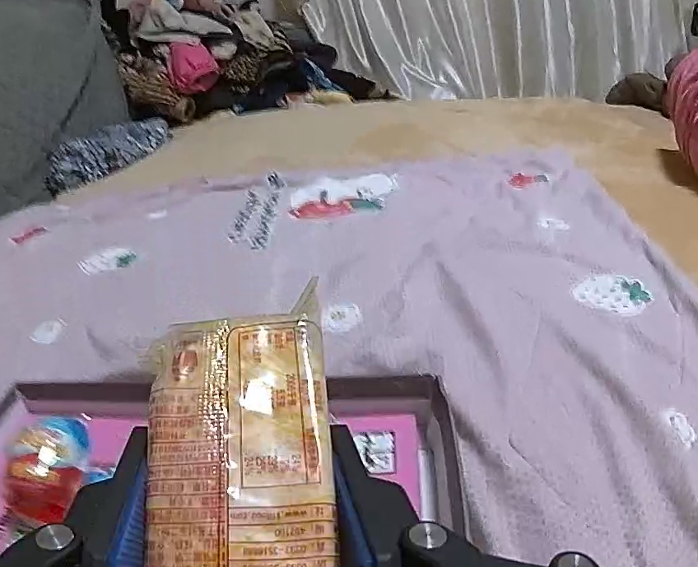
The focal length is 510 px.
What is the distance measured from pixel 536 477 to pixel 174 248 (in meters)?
0.457

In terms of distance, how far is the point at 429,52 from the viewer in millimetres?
2199

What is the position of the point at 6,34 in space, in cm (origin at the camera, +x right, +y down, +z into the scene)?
(-82.8, -66.5, 95.7)

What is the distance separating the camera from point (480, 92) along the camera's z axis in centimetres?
229.9

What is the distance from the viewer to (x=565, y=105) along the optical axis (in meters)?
1.238

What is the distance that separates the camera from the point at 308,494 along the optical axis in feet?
0.305

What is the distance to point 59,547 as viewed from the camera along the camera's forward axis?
61 mm

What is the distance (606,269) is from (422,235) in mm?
193

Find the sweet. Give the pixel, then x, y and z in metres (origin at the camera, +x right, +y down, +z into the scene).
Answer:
[43,471], at (-0.166, 0.106, 0.229)

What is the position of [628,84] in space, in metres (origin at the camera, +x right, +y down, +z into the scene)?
(0.910, -0.618, 1.332)

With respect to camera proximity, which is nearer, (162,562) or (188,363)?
(162,562)

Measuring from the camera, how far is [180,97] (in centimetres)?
150.9

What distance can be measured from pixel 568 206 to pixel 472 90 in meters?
1.949

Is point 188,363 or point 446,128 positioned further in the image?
point 446,128

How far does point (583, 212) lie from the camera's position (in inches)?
21.58

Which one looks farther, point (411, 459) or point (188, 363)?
point (411, 459)

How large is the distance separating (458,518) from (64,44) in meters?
1.535

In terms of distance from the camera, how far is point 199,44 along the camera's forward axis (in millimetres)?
1589
